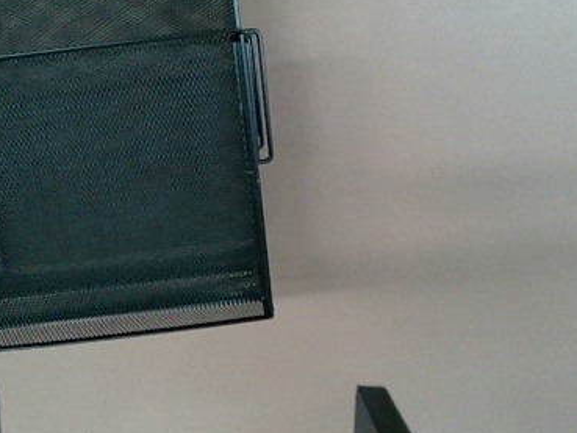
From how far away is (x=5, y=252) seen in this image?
1.754 ft

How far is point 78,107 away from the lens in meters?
0.507

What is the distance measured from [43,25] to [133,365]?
1.080 feet

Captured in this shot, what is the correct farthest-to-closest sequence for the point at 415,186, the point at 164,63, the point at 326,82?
the point at 415,186 → the point at 326,82 → the point at 164,63

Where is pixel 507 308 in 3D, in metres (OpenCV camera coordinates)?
(0.210, 0.088, 0.616)

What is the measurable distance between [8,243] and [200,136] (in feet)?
0.665

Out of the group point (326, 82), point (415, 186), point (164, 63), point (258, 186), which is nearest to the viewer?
point (258, 186)

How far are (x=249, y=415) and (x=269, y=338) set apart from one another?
0.086 m

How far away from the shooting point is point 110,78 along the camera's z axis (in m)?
0.505

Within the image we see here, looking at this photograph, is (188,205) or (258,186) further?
(188,205)

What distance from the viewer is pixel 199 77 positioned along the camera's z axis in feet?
1.679

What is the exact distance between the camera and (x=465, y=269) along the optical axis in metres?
0.600

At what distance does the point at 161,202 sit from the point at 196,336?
140 mm

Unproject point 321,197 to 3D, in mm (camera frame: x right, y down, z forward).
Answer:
(29, -18, 565)

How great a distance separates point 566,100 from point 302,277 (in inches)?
11.36

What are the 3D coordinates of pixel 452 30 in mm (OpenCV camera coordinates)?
(143, -164, 539)

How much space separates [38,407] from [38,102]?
0.999ft

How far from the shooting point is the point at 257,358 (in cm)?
60.1

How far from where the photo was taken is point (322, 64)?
0.534 meters

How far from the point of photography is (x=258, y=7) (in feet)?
1.685

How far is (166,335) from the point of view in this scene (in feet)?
1.918

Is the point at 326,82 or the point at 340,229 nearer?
the point at 326,82

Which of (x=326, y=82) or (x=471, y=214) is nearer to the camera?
(x=326, y=82)
